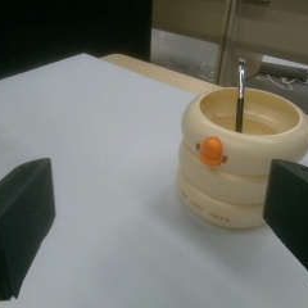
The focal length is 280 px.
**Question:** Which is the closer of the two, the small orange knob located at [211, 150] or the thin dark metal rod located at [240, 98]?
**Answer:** The small orange knob.

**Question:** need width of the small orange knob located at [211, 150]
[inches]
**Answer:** 0.6 in.

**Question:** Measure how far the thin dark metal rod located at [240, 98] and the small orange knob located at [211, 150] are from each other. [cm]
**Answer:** 7.8 cm.

